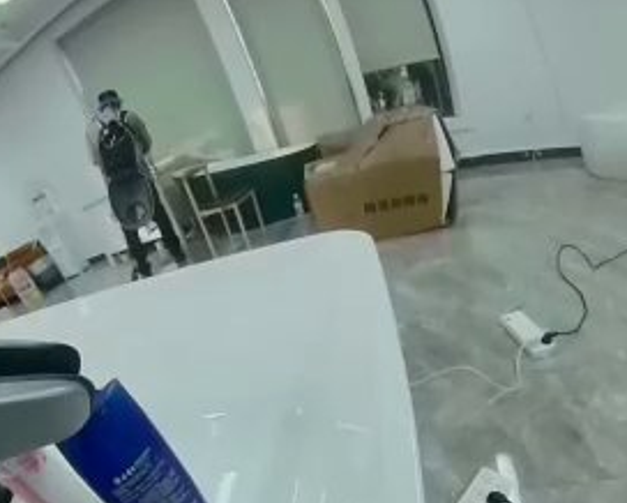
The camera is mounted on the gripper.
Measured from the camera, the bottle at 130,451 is 0.4 ft away.
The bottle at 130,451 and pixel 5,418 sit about 0.2 ft from each other.
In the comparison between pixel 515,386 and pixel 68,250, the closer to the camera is pixel 515,386.
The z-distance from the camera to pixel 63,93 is 10.4 ft.
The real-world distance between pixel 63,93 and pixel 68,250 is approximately 6.2 ft.
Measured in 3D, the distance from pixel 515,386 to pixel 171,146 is 11.7 ft.
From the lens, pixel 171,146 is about 11.5 ft away.
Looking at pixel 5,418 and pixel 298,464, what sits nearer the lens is pixel 5,418.
